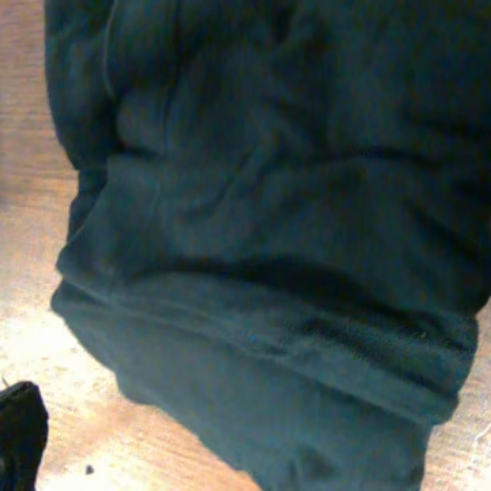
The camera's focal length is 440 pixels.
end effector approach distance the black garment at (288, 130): 60 millimetres
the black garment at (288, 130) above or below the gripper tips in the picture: above
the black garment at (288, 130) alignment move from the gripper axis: right 9 millimetres, up 47 millimetres
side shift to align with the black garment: right 9 millimetres
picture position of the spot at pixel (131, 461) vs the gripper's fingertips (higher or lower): lower
